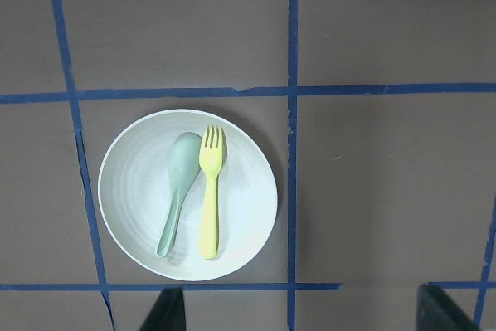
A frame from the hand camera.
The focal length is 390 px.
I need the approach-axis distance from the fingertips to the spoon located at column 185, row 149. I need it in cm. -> 27.3 cm.
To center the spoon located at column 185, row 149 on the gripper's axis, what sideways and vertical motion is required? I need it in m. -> It's 0.112 m left and 0.036 m up.
